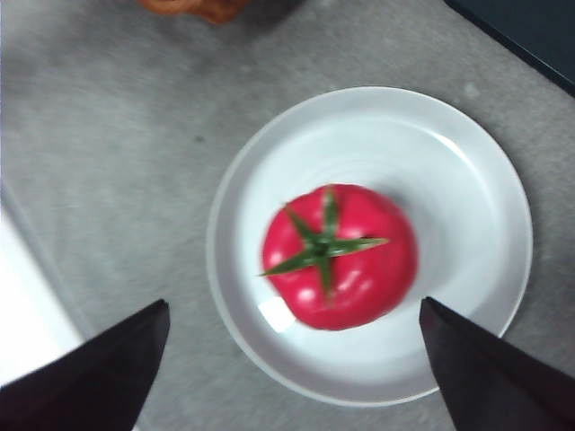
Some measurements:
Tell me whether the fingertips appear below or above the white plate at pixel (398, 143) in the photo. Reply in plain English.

The fingertips appear below the white plate at pixel (398, 143) in the photo.

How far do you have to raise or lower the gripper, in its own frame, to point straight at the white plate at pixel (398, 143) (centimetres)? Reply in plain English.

In the gripper frame, the vertical correction needed to align with the white plate at pixel (398, 143) is 2.2 cm up.

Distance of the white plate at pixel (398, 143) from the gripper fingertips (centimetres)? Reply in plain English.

The white plate at pixel (398, 143) is located 16.4 cm from the end effector's fingertips.

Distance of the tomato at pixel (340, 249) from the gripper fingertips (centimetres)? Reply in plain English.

The tomato at pixel (340, 249) is located 6.9 cm from the end effector's fingertips.

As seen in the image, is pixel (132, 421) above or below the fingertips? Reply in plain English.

In the image, pixel (132, 421) is below the fingertips.

